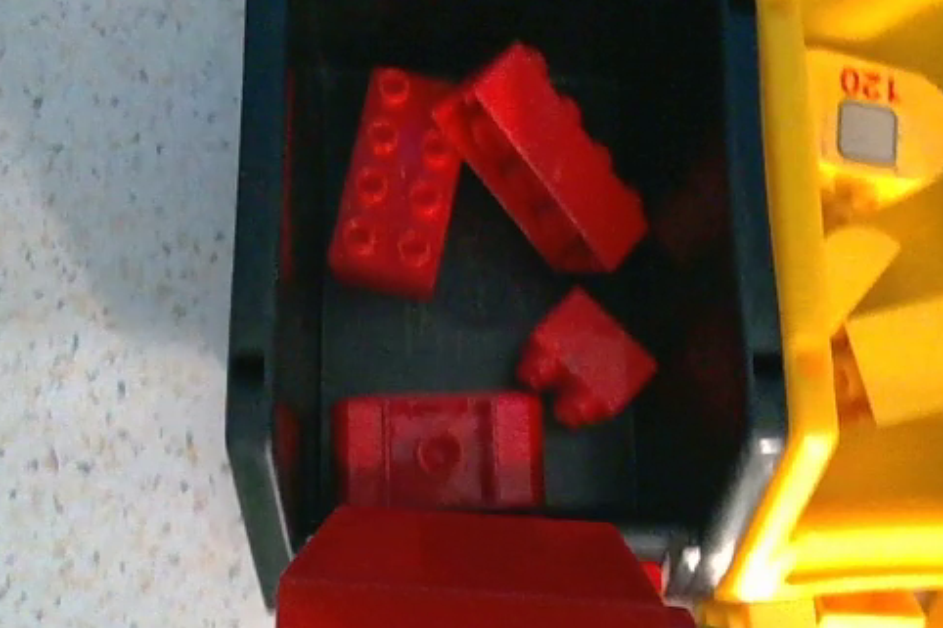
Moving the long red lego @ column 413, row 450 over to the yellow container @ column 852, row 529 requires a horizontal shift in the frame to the right.
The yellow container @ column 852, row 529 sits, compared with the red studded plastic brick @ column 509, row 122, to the right in the photo.
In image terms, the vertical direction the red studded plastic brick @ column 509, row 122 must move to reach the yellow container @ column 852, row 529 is down.
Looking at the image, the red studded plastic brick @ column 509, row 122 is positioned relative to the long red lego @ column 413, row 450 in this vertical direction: up.
